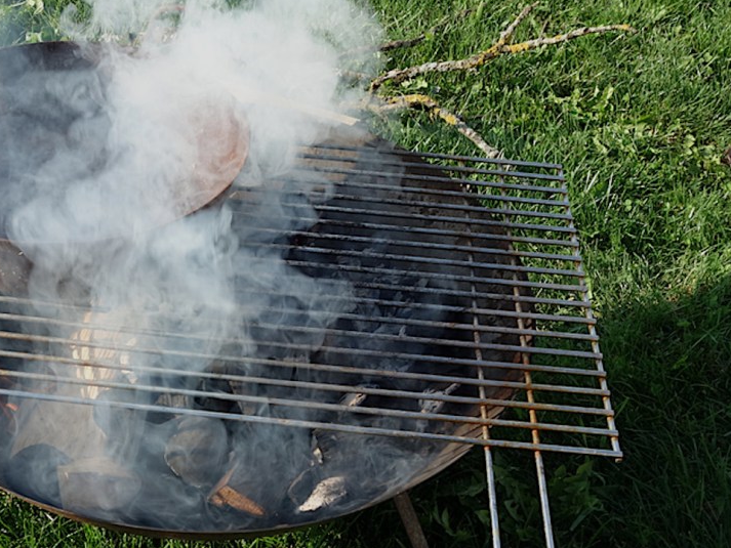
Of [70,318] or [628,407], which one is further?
[628,407]

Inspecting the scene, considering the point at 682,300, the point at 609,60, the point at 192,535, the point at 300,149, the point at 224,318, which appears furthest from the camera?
the point at 609,60

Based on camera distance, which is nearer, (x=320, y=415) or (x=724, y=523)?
(x=320, y=415)

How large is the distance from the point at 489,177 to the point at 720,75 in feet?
6.67

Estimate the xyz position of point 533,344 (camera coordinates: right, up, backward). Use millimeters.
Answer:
(488, -210, -2751)

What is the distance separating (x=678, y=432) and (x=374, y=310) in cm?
111

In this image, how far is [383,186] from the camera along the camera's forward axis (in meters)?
2.49

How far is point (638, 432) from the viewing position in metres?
2.85

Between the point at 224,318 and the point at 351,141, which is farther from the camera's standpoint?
the point at 351,141

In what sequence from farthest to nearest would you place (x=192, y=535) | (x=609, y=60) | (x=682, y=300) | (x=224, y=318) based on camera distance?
(x=609, y=60) → (x=682, y=300) → (x=224, y=318) → (x=192, y=535)

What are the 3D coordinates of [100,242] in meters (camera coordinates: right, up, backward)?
(-0.54, 0.07, -1.78)

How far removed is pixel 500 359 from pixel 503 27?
244 centimetres

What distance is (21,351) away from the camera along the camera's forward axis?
2.20m

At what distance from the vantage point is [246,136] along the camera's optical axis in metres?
2.14

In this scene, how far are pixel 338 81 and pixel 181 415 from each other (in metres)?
2.04

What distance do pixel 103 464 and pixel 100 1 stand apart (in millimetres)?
2822

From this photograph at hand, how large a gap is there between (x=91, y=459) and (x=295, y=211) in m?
0.85

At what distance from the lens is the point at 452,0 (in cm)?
439

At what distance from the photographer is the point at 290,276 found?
2323 millimetres

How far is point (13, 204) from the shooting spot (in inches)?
84.7

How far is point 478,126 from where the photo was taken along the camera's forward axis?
12.5 ft

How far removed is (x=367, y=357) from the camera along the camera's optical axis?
2.31 meters

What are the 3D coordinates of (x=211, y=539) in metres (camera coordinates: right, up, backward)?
(-0.32, -0.56, -1.84)
